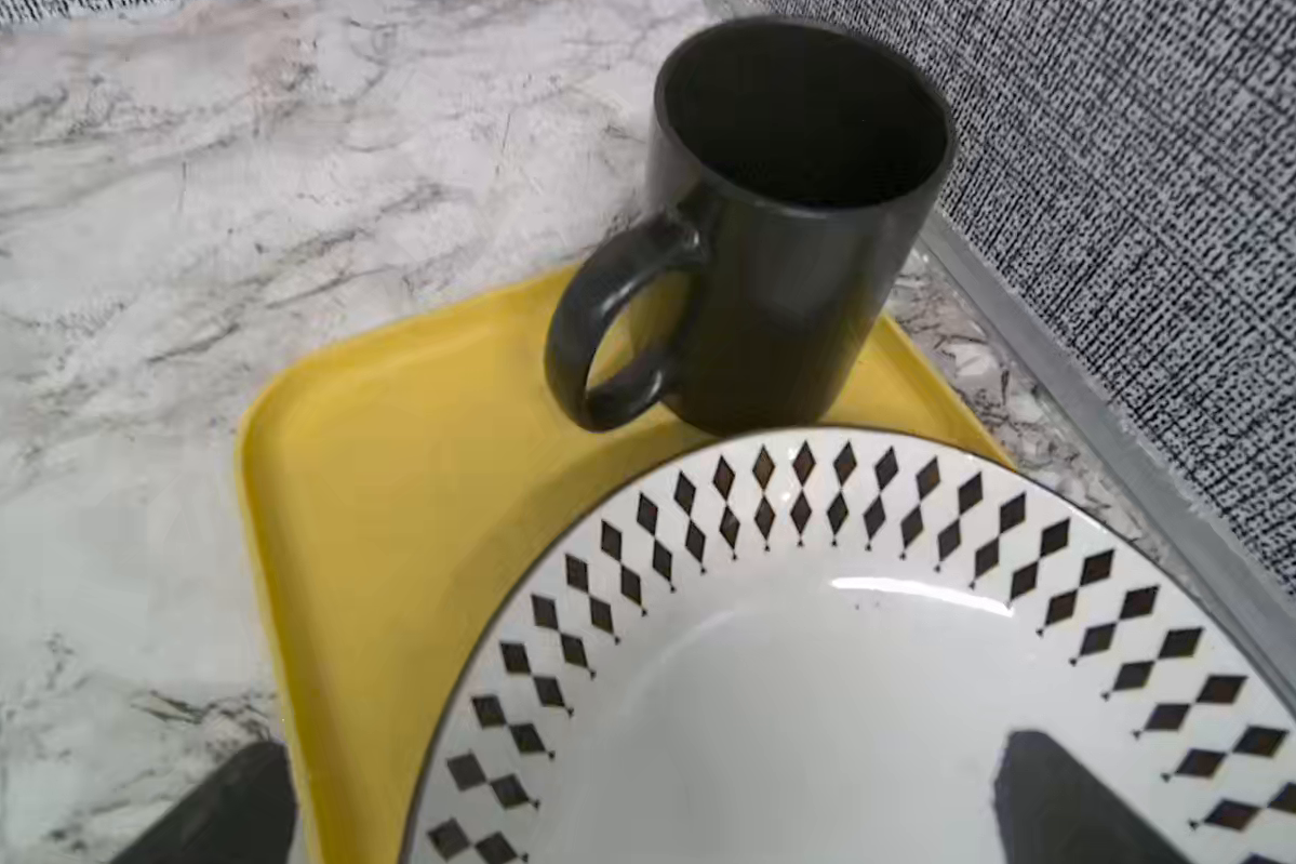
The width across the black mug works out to 7.1 centimeters.
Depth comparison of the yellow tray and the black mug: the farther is the yellow tray.
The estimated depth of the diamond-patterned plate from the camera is 18.5 centimeters.
